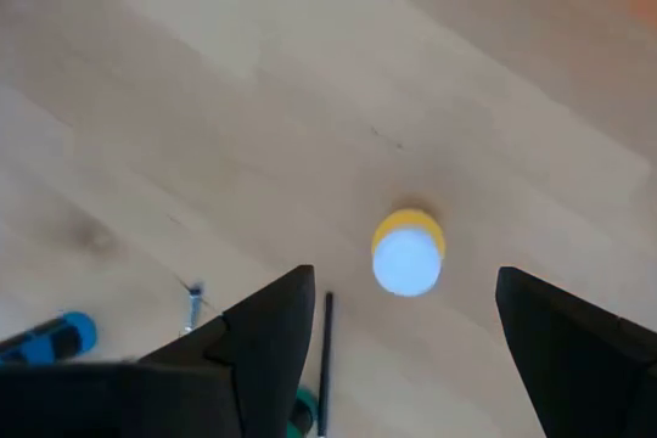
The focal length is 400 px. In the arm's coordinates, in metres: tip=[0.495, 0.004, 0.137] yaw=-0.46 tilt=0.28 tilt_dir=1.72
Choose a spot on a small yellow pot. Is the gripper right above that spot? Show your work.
Small yellow pot: at (409, 253)
Where the gripper would land: (419, 247)
Gap right in the image: about -0.004 m
Gap up in the image: about -0.002 m
Image right, in the arm's axes = (cos(yaw), sin(yaw)) = (cos(-0.46), sin(-0.46)) = (0.896, -0.444)
Image up, in the arm's axes = (-sin(yaw), cos(yaw)) = (0.444, 0.896)
Move = gap right * image right + gap up * image up = -0.004 * (0.896, -0.444) + (-0.002) * (0.444, 0.896) = (-0.004, 0.000) m
Target = tip + move = (0.495, 0.004) + (-0.004, 0.000) = (0.491, 0.004) m
Length of the move = sqrt((-0.004)^2 + 0.000^2) = 0.004 m
Lined up (within 0.02 m)? 0.004 < 0.02, so yes
